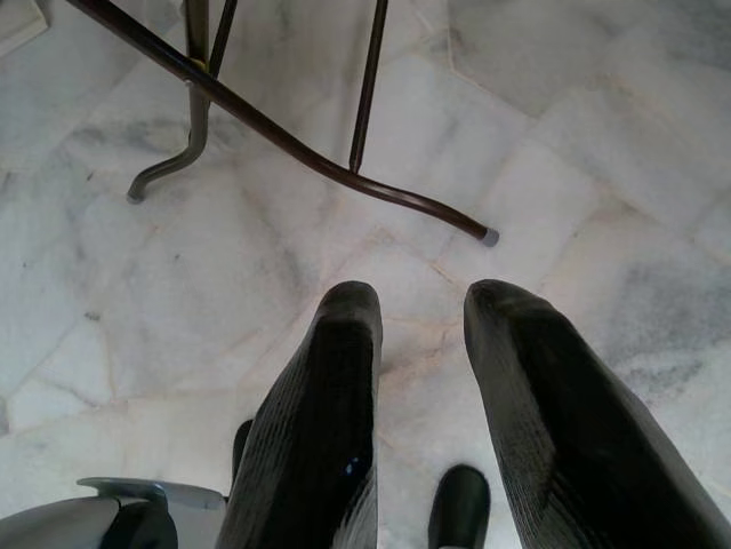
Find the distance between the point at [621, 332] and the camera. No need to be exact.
approx. 66 cm
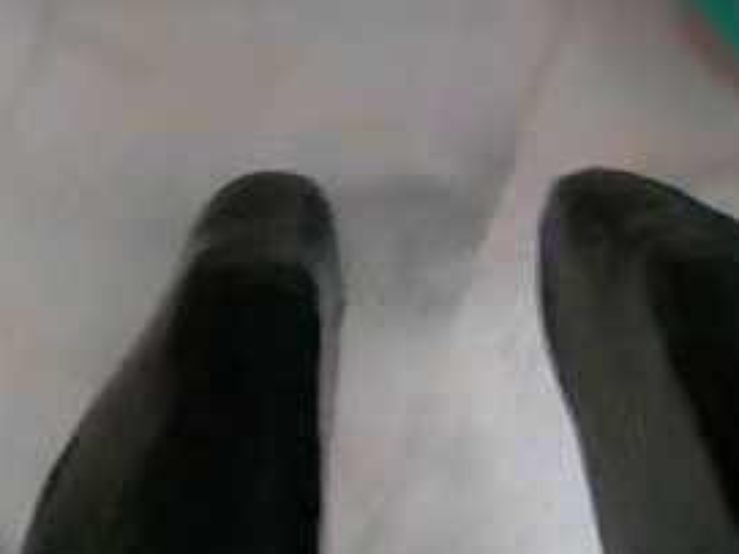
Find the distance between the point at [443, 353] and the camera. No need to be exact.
approx. 69 cm
